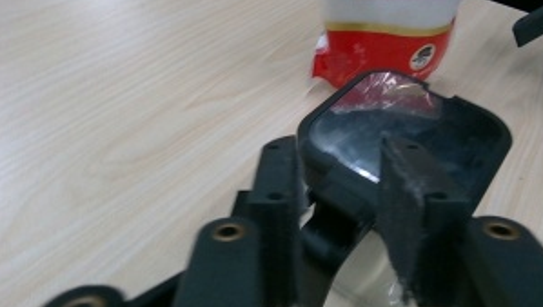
Prompt: Could you work out the distance between the point at x=389, y=79 and the point at x=75, y=17? (Unit: cm) Number only.
Response: 34.0

Prompt: depth of the point at x=75, y=17
(Unit: cm) Number only.
Response: 39.3

Prompt: Distance of the point at x=182, y=233 relative to the point at x=88, y=166? (Unit: cm) Number only.
Response: 8.4

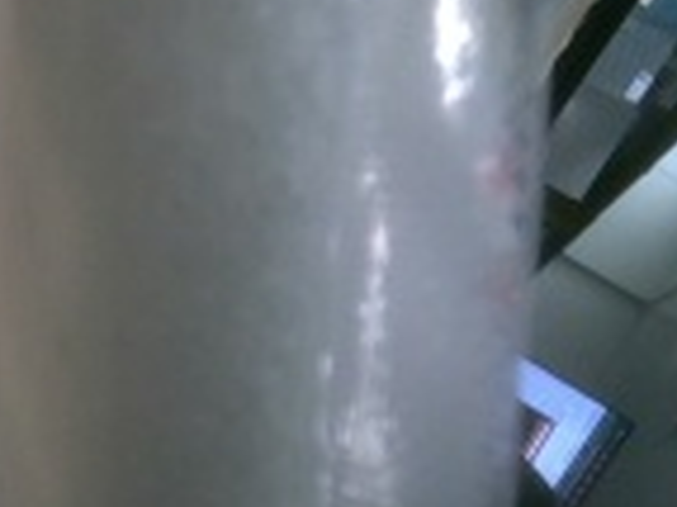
Prompt: Could you work out the distance between the point at x=650, y=229 and the point at x=485, y=92? (Unit: cm) Number only.
Response: 410.0

Prompt: depth of the point at x=475, y=229
(Unit: cm) Number only.
Response: 6.5

Prompt: Distance of the point at x=115, y=414 relative to the point at x=466, y=329? (Unit: cm) Number only.
Response: 2.2

